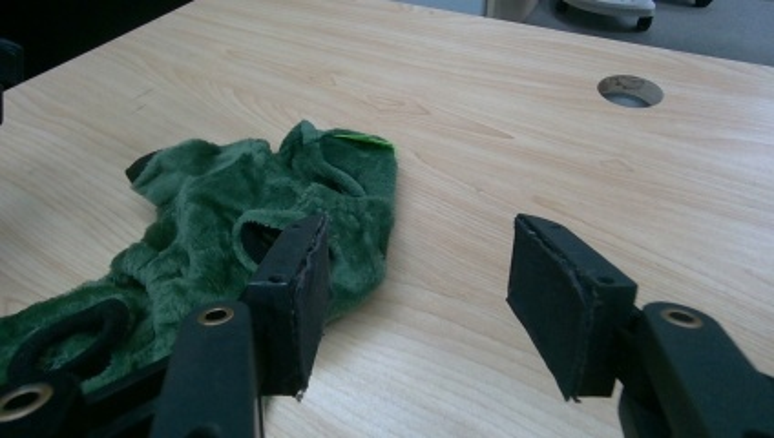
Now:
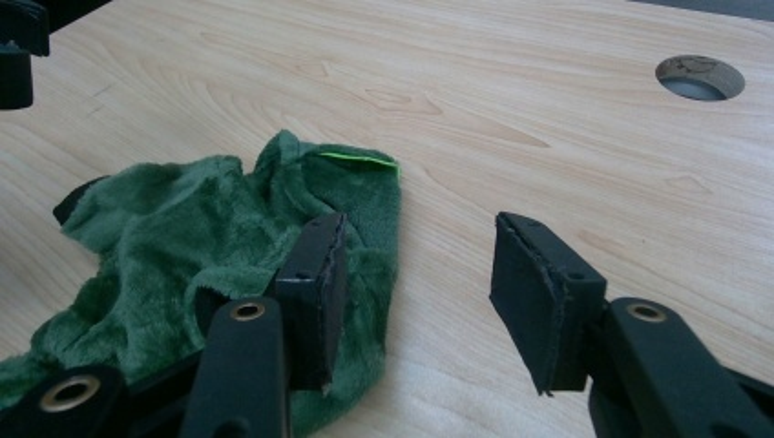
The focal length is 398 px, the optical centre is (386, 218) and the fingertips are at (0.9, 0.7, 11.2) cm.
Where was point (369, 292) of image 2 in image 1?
[375, 223]
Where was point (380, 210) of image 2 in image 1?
[382, 175]
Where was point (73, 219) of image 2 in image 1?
[143, 177]
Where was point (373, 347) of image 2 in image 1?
[378, 256]
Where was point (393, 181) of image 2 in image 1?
[391, 156]
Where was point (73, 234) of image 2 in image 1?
[141, 189]
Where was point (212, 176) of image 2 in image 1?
[248, 152]
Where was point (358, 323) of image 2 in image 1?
[367, 240]
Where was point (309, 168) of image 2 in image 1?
[326, 145]
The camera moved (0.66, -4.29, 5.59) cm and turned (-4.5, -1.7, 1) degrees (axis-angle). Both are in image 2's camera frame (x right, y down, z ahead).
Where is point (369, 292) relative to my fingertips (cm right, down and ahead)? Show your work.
Match in image 1: (375, 223)
Lens distortion: small
Without the rotation = (375, 223) rotated by (4.5, 1.7, -1) degrees = (387, 192)
Disparity in y = 192 - 292 = -100 px
Pixels from centre = 192 - 218 = -26 px
Depth = (focal length * move down - pixels from centre * move ahead) / disparity = (398 * (-4.29) - (-26) * 5.59) / (-100) = (-1707.42 - (-145.34)) / (-100) = -1562.08 / (-100) = 15.6 cm
Right of the camera = (x - centre x) * depth / focal length = (369 - 386) * 15.6 / 398 = -0.7 cm
Down from the camera = (y - centre y) * depth / focal length = (292 - 218) * 15.6 / 398 = 2.9 cm
Offset = (right, down, depth) - fingertips = (-0.7, 2.9, 15.6) - (0.9, 0.7, 11.2) = (-1.6, 2.2, 4.4) cm
Between the fingers? no
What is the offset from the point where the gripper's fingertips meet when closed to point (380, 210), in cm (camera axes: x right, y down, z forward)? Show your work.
Match in image 1: (382, 175)
Lens distortion: small
Without the rotation = (382, 175) rotated by (4.5, 1.7, -1) degrees = (393, 143)
Disparity in y = 143 - 210 = -67 px
Pixels from centre = 143 - 218 = -75 px
Depth = (focal length * move down - pixels from centre * move ahead) / disparity = (398 * (-4.29) - (-75) * 5.59) / (-67) = (-1707.42 - (-419.25)) / (-67) = -1288.17 / (-67) = 19.2 cm
Right of the camera = (x - centre x) * depth / focal length = (380 - 386) * 19.2 / 398 = -0.3 cm
Down from the camera = (y - centre y) * depth / focal length = (210 - 218) * 19.2 / 398 = -0.4 cm
Offset = (right, down, depth) - fingertips = (-0.3, -0.4, 19.2) - (0.9, 0.7, 11.2) = (-1.2, -1.1, 8.0) cm
Between the fingers? no
